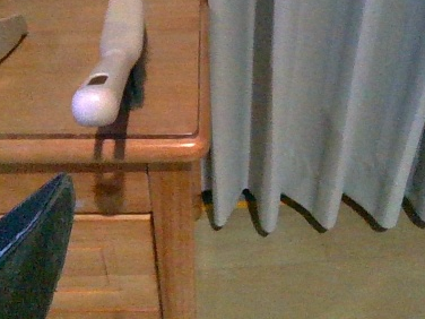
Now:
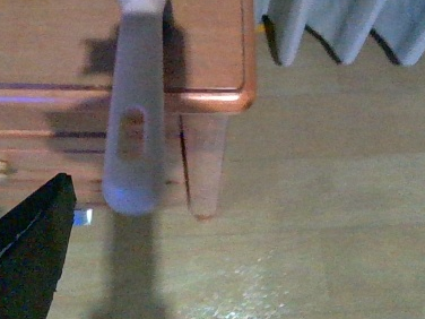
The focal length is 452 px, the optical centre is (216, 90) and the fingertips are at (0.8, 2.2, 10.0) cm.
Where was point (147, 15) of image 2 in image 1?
[118, 54]
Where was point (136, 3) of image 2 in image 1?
[111, 51]
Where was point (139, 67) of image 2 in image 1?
[108, 69]
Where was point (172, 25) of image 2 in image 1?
[143, 101]
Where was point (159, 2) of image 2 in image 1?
[128, 53]
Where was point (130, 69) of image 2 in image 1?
[101, 68]
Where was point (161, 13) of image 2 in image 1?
[129, 59]
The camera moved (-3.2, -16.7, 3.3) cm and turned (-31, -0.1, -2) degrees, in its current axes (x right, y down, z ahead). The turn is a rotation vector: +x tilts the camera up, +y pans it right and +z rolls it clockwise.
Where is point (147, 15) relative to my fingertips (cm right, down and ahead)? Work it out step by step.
Same point in image 1: (118, 54)
Lens distortion: small
Without the rotation = (118, 54) rotated by (31, 0.1, 2) degrees = (103, -238)
Parallax in y = -238 − 15 = -253 px
Pixels from centre = -238 − 90 = -328 px
Depth = (focal length × move down − pixels from centre × move ahead) / parallax = (452 × (-16.7) − (-328) × 3.3) / (-253) = (-7548.4 − (-1082.4)) / (-253) = -6466 / (-253) = 25.6 cm
Right of the camera = (x − centre x) × depth / focal length = (147 − 216) × 25.6 / 452 = -3.9 cm
Down from the camera = (y − centre y) × depth / focal length = (15 − 90) × 25.6 / 452 = -4.2 cm
From the fingertips = (right, down, depth) − fingertips = (-3.9, -4.2, 25.6) − (0.8, 2.2, 10.0) = (-4.7, -6.4, 15.6) cm
Would the fingertips close on that exact spot? no
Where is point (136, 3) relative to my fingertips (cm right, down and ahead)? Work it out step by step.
Same point in image 1: (111, 51)
Lens distortion: small
Without the rotation = (111, 51) rotated by (31, 0.1, 2) degrees = (94, -243)
Parallax in y = -243 − 3 = -246 px
Pixels from centre = -243 − 90 = -333 px
Depth = (focal length × move down − pixels from centre × move ahead) / parallax = (452 × (-16.7) − (-333) × 3.3) / (-246) = (-7548.4 − (-1098.9)) / (-246) = -6449.5 / (-246) = 26.2 cm
Right of the camera = (x − centre x) × depth / focal length = (136 − 216) × 26.2 / 452 = -4.6 cm
Down from the camera = (y − centre y) × depth / focal length = (3 − 90) × 26.2 / 452 = -5.0 cm
From the fingertips = (right, down, depth) − fingertips = (-4.6, -5.0, 26.2) − (0.8, 2.2, 10.0) = (-5.4, -7.2, 16.2) cm
Would the fingertips close on that exact spot? no
